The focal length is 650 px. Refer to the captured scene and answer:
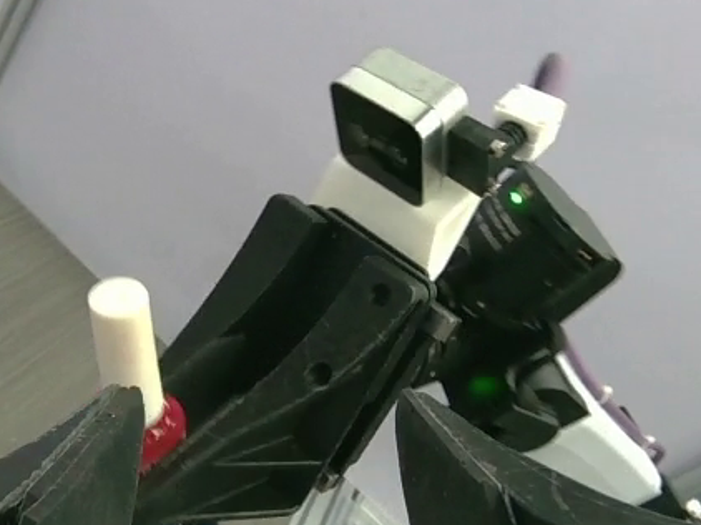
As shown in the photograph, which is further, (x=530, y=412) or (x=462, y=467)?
(x=530, y=412)

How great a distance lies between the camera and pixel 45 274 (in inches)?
32.68

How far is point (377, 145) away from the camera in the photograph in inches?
9.06

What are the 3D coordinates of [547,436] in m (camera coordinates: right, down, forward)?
(0.101, 0.090, 0.342)

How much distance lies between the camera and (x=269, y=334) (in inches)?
9.54

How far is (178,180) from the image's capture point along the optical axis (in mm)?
867

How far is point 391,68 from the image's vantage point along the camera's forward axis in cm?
22.2

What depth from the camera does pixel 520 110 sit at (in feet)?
0.743

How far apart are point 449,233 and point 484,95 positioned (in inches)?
21.41

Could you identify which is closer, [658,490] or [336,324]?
[336,324]

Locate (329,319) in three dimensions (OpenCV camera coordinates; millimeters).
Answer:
(-7, 19, 214)

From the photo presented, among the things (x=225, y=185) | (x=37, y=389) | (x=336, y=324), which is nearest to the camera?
(x=336, y=324)

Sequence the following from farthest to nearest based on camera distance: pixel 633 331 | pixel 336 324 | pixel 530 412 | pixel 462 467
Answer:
pixel 633 331, pixel 530 412, pixel 336 324, pixel 462 467

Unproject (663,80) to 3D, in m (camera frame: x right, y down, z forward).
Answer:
(0.311, -0.180, 0.700)

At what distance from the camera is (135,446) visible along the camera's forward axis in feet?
0.430

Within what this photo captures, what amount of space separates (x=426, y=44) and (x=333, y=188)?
21.11 inches

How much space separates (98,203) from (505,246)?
29.98 inches

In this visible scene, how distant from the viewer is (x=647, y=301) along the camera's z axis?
772 mm

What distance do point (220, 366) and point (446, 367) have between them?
4.93 inches

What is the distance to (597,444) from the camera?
426 mm

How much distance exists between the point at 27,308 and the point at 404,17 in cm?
56.1

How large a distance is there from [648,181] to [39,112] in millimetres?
774

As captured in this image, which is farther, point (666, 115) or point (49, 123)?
point (49, 123)
